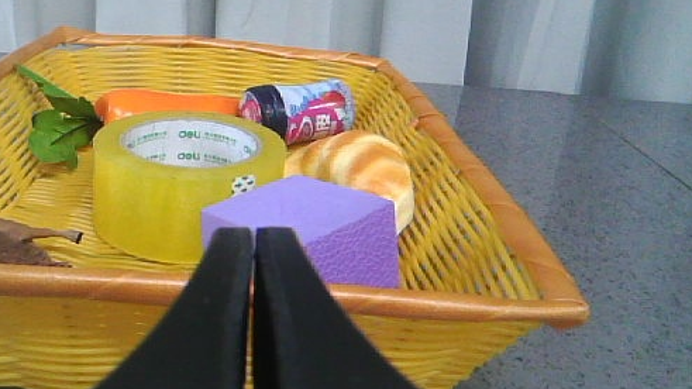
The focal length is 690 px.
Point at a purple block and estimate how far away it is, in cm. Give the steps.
Position in the image: (344, 227)
Endpoints: (217, 204), (397, 250)
Span in pixels = √((397 − 217)² + (250 − 204)²) = 186 px
Actual span ≈ 7.6 cm
Depth = focal length × actual span ÷ span in pixels = 690 × 7.6 ÷ 186 = 28.2 cm
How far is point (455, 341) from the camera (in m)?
0.238
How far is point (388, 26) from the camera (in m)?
0.726
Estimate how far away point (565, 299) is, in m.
0.231
